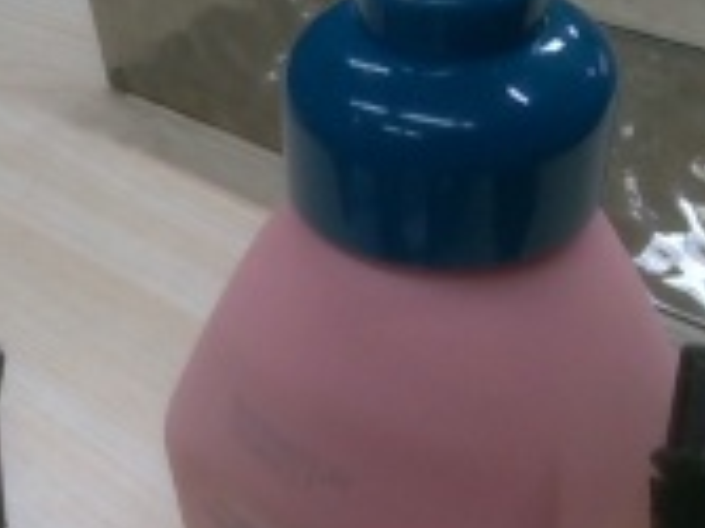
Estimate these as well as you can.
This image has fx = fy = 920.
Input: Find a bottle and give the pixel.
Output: (415,504)
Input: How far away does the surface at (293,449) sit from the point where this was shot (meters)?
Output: 0.118 m.
